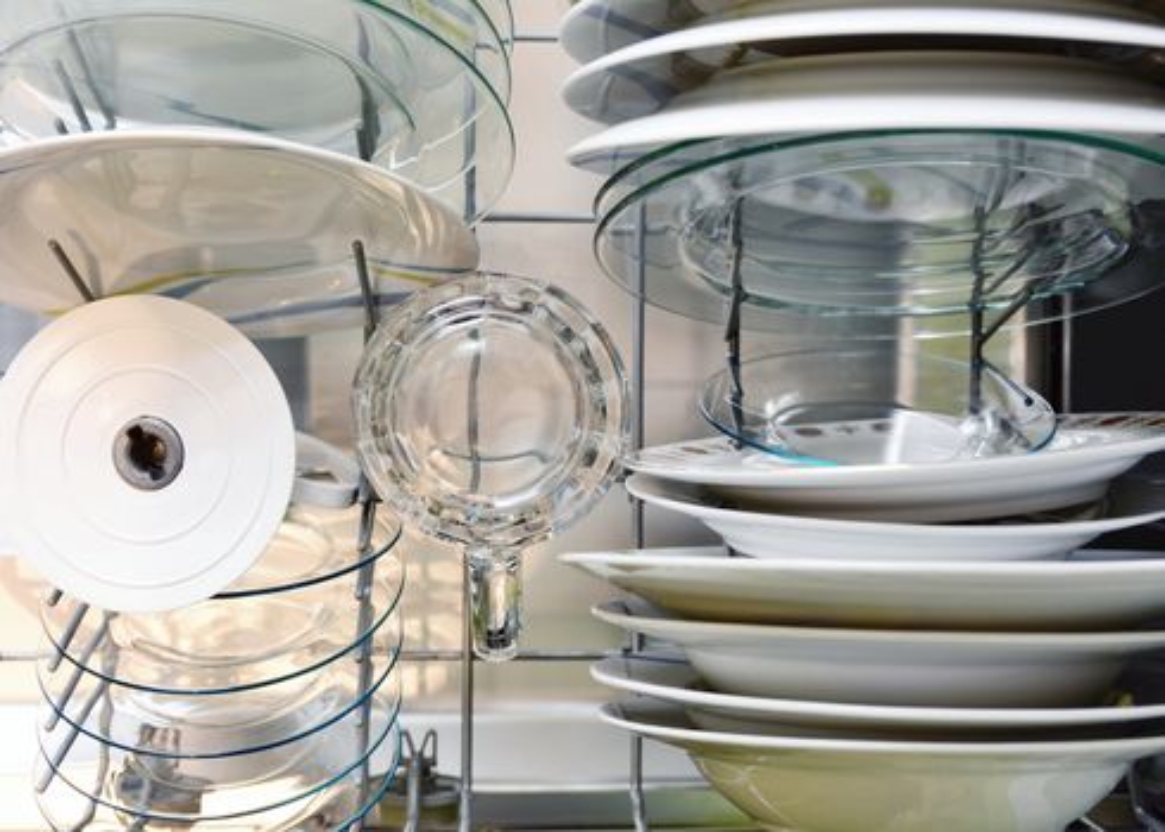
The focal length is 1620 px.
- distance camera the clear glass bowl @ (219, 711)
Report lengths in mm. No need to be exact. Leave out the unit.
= 549
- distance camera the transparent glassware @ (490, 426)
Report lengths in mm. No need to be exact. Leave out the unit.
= 533
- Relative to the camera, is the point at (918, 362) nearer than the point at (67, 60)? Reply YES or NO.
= NO
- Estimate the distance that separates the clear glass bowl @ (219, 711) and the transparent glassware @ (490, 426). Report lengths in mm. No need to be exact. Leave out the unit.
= 135
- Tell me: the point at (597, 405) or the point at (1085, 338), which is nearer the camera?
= point at (597, 405)
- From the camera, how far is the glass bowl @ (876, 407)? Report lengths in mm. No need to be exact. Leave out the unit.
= 591
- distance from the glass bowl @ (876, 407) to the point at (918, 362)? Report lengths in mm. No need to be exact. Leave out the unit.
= 31
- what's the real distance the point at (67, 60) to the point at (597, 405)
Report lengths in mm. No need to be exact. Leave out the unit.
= 198
